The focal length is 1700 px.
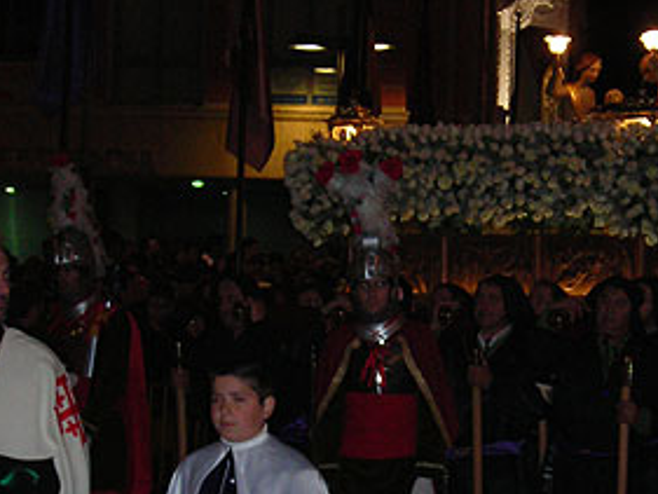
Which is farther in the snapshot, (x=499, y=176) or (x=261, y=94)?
(x=261, y=94)

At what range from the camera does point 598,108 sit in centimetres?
1729

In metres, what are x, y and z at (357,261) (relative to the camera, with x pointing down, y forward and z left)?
(0.08, 9.65, -0.16)

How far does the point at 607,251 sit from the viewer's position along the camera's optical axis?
555 inches

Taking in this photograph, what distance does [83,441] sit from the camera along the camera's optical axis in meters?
6.17

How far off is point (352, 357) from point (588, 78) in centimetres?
918

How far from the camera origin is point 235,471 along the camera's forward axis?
5.69 meters

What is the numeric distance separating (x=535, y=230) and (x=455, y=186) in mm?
906

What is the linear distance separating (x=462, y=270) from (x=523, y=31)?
2806 cm

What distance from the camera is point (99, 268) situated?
444 inches

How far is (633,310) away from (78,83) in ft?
20.5

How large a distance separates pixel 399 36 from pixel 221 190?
420cm

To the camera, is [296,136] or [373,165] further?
[296,136]

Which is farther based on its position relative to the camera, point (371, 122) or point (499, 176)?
point (371, 122)

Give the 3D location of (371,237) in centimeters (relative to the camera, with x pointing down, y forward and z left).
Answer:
(-5, 966, -24)

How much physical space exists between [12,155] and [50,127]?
926 millimetres

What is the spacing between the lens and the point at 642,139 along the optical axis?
13038mm

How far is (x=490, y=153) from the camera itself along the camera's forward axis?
13.3m

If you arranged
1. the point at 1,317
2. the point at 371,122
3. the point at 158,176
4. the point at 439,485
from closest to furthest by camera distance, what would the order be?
1. the point at 1,317
2. the point at 439,485
3. the point at 371,122
4. the point at 158,176

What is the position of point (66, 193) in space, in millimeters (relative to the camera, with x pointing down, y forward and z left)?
(-348, 11241, 1707)

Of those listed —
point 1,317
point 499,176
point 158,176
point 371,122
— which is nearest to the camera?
point 1,317

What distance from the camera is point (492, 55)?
33.5 m

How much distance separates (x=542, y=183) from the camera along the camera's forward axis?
12978mm
